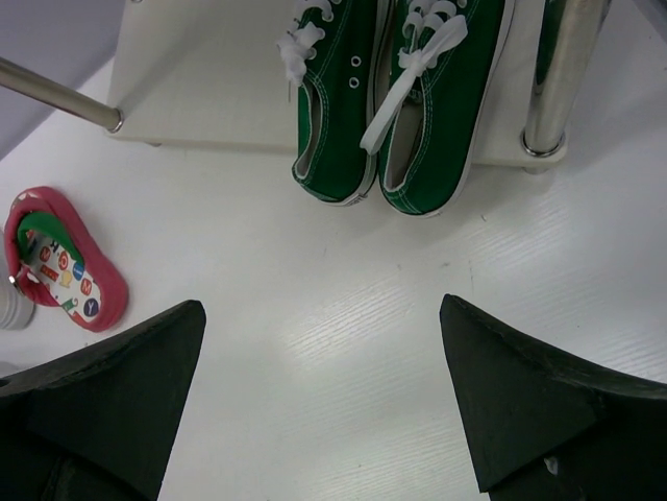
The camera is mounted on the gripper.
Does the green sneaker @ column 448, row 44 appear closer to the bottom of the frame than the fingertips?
Nope.
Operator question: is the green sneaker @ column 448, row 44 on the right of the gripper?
Yep.
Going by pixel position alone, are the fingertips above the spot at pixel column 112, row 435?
Yep.
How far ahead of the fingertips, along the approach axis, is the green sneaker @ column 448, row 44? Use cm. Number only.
18.6
